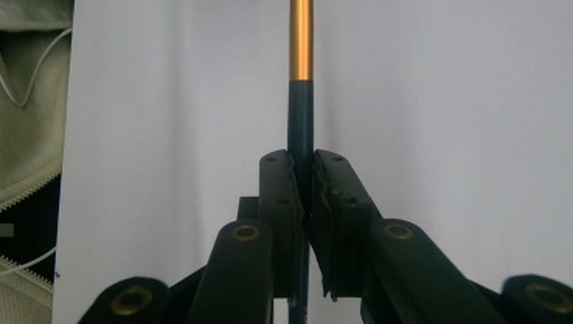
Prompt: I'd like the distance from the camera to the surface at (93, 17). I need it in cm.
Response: 20.2

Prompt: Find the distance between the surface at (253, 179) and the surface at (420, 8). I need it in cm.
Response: 16.5

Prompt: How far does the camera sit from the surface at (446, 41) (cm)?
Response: 23.5

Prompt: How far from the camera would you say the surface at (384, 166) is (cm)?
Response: 21.7

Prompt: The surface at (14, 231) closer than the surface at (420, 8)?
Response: Yes

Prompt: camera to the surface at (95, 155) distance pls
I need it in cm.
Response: 19.2

